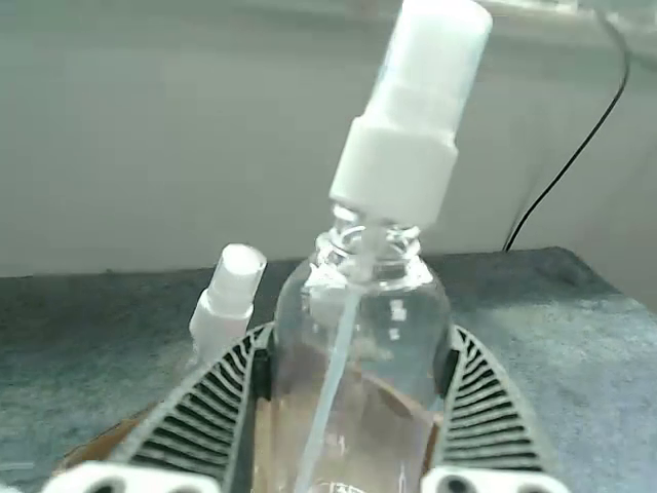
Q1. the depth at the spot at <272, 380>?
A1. 4.5 inches

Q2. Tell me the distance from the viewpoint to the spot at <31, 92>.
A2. 13.3 inches

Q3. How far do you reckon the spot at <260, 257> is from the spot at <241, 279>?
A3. 0.5 inches

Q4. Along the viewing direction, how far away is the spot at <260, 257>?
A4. 7.5 inches

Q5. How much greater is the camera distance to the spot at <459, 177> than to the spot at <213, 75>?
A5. 4.5 inches

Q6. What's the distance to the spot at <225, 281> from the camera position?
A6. 7.2 inches

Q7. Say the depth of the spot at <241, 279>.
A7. 7.2 inches

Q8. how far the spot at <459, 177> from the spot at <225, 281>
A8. 13.9 inches

